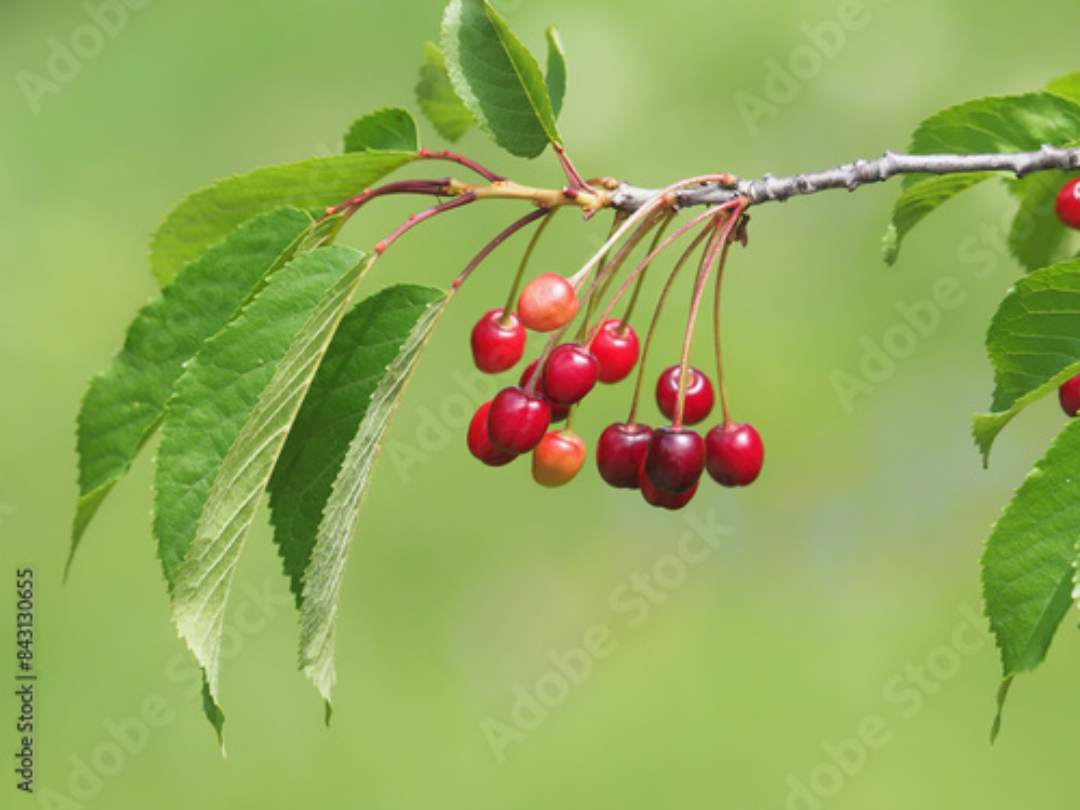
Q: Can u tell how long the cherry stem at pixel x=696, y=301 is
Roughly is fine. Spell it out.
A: fifty-five millimetres
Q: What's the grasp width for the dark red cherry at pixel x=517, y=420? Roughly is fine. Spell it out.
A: fourteen millimetres
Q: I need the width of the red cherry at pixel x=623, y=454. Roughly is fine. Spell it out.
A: fifteen millimetres
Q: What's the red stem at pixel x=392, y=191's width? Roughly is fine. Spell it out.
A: two millimetres
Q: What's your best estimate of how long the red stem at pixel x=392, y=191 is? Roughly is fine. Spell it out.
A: twenty-nine millimetres
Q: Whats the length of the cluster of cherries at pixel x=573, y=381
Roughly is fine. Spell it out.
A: seventy-three millimetres
